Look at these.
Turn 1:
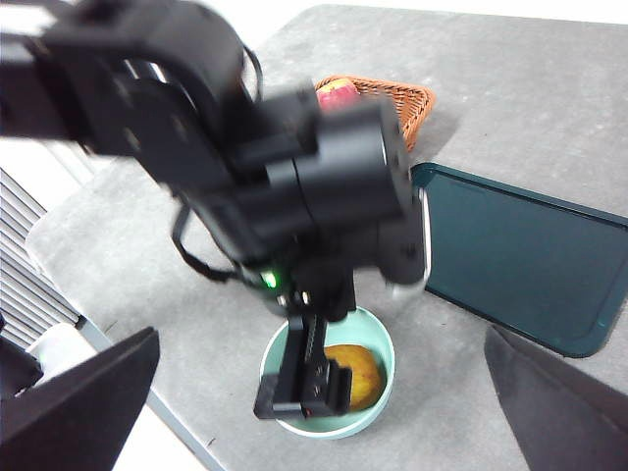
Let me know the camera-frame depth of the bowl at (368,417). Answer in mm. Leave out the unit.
356
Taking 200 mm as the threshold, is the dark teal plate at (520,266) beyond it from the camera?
Yep
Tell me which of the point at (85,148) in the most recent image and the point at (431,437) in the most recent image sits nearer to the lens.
point at (85,148) in the most recent image
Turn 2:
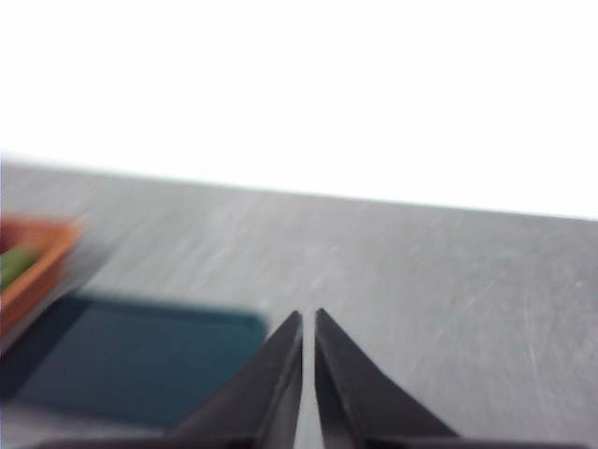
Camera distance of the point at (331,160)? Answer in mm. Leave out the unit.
800
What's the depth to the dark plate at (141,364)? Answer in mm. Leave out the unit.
453
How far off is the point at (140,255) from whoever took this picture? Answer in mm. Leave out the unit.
629
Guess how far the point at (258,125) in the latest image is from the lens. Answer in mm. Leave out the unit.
786
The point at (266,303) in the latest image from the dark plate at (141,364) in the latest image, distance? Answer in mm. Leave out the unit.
165
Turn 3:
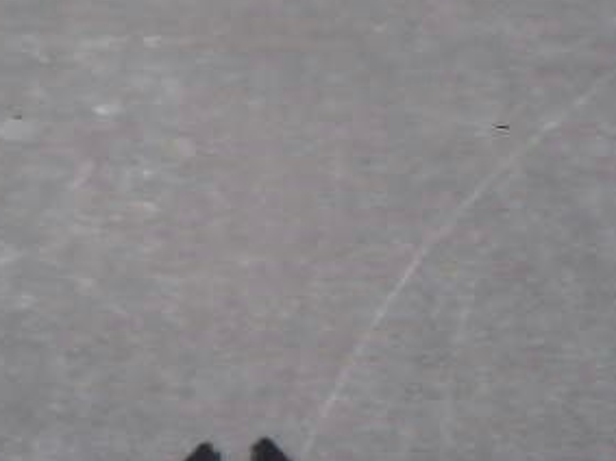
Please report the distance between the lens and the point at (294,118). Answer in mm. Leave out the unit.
465
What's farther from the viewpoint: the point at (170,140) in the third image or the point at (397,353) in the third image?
point at (170,140) in the third image
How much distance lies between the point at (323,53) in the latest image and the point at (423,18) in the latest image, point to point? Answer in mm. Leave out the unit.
83
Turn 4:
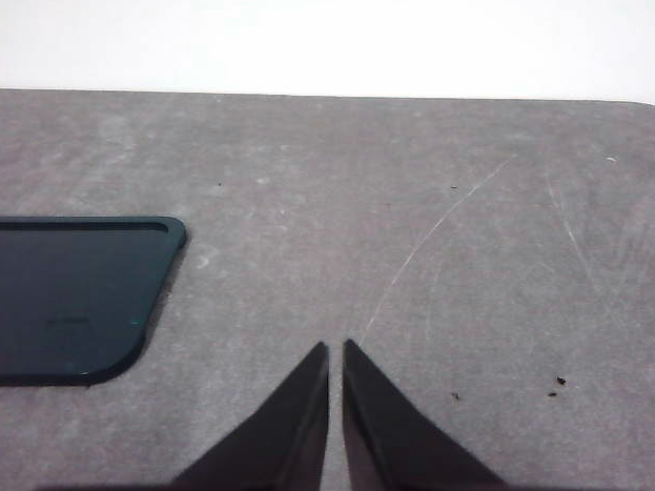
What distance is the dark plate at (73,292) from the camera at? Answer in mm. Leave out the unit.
312
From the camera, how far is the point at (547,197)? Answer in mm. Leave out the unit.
453
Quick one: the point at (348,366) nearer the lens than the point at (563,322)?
Yep
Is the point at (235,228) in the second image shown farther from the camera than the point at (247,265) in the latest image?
Yep
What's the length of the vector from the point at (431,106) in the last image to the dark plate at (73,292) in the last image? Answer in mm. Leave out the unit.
528
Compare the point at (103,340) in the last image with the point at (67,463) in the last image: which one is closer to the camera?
point at (67,463) in the last image
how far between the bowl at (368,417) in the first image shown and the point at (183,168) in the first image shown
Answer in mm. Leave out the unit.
260
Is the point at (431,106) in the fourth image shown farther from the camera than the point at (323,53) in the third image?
Yep
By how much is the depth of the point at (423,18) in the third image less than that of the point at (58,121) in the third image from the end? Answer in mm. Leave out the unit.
256
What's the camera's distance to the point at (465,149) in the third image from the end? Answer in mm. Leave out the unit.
755
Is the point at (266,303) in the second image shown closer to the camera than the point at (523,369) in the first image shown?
Nope
